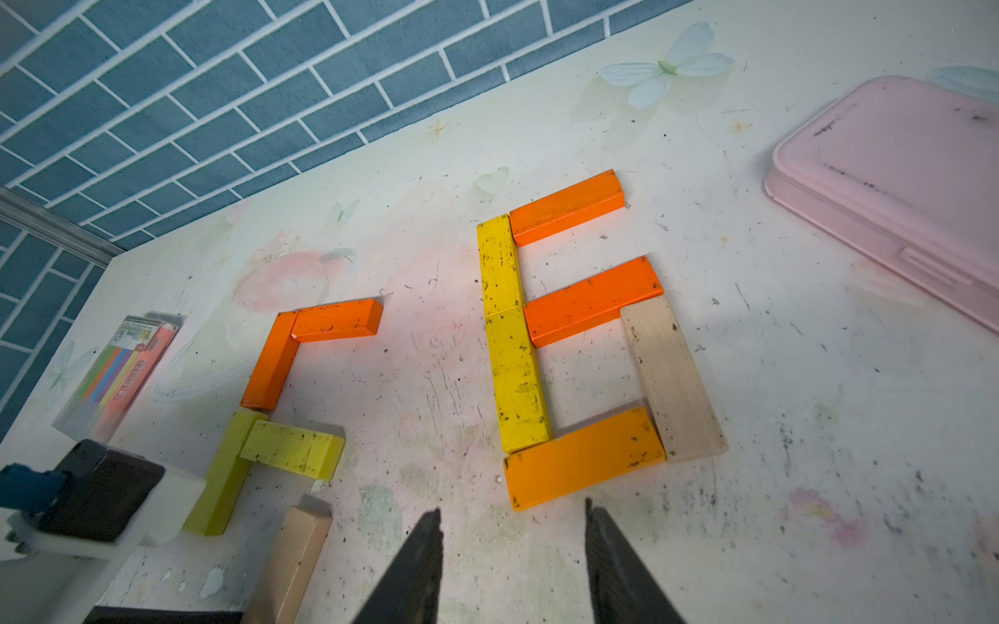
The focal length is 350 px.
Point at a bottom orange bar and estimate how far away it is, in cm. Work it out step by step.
Location: (584, 458)
Edge pixels: (507, 481), (656, 430)
Span in the image = √((656 − 507)² + (481 − 430)²) = 157 px
Real span ≈ 8.7 cm
Distance = focal length × real span ÷ span in the image = 350 × 8.7 ÷ 157 = 19.4 cm
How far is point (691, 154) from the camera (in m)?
0.279
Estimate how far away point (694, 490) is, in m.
0.182
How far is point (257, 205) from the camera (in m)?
0.517
